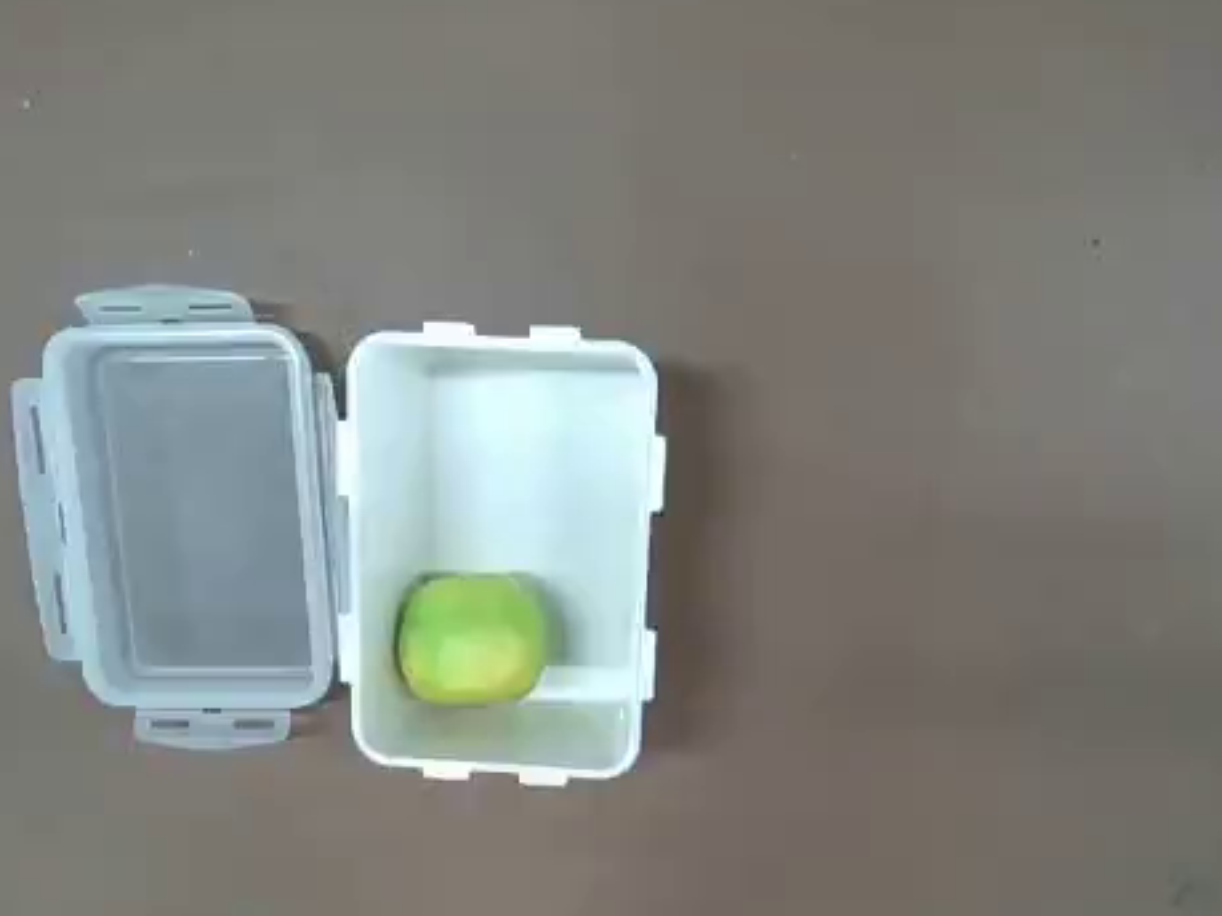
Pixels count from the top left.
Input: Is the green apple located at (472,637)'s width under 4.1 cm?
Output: Nope.
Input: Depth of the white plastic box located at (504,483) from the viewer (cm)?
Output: 60.2 cm.
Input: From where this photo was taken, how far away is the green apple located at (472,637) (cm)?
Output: 54.0 cm.
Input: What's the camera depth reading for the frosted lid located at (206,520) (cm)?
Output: 61.6 cm.
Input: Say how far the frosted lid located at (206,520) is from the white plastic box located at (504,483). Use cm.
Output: 18.3 cm.
